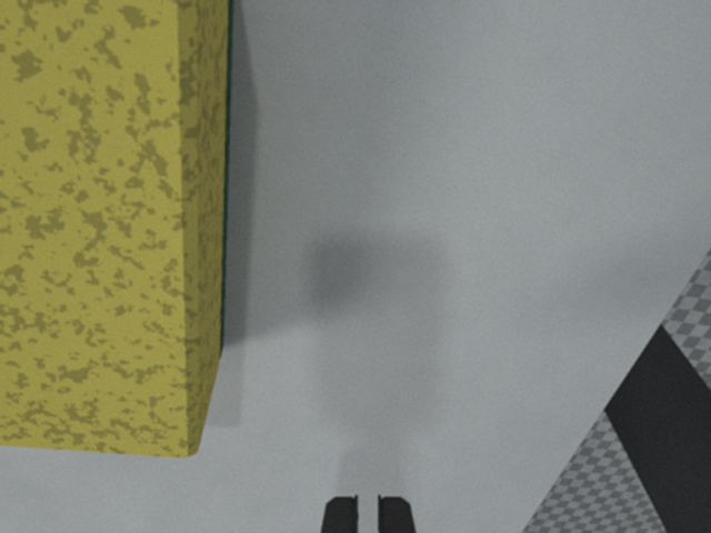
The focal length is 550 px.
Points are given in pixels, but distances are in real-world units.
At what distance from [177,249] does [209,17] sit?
0.036m

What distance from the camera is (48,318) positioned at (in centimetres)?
9.8

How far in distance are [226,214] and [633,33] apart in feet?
0.303

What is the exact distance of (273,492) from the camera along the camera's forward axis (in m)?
0.191

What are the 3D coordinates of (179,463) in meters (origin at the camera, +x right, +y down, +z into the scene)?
(-0.058, 0.065, 0.181)

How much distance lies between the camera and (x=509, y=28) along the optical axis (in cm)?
10.8

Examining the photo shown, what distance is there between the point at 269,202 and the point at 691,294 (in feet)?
4.685

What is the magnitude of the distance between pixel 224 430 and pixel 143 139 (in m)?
0.116

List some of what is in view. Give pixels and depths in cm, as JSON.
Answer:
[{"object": "sponge", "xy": [112, 221], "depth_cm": 8.8}]

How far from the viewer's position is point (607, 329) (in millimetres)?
153

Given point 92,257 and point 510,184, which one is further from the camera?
point 510,184

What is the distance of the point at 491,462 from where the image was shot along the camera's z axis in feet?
0.609

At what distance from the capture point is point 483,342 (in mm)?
154

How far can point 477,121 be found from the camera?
118 millimetres

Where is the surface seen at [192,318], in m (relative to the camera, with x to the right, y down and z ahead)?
(-0.030, 0.009, 0.101)

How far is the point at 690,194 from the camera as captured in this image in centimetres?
13.0

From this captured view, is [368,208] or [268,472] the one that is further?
[268,472]

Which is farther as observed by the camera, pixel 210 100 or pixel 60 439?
pixel 60 439
